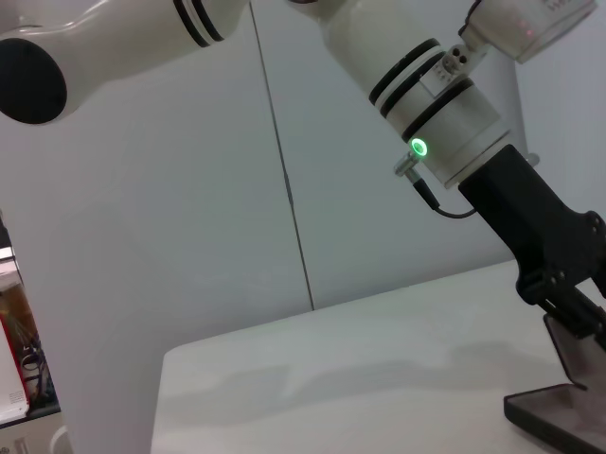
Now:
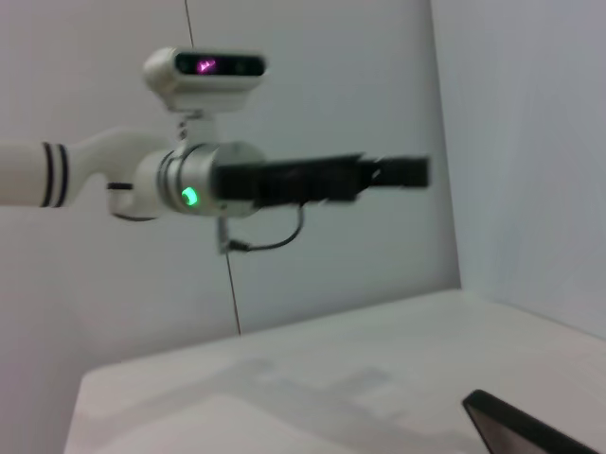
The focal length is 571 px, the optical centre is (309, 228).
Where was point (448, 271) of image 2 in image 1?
hidden
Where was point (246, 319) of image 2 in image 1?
[317, 290]
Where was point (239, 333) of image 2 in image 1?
[312, 306]
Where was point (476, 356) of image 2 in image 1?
hidden
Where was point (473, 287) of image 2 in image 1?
hidden
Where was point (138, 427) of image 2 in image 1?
[224, 395]
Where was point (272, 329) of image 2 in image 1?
[345, 301]
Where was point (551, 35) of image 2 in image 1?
out of view
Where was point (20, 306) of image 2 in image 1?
[101, 287]
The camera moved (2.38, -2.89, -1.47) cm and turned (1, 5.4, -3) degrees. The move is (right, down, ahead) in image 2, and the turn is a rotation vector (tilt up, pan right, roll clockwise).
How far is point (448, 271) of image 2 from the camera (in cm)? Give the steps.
Match in image 1: hidden, so can't triangulate
Depth by eye ≈ 96.3 cm
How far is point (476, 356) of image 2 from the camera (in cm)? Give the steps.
Match in image 1: hidden, so can't triangulate
Depth by eye ≈ 69.5 cm
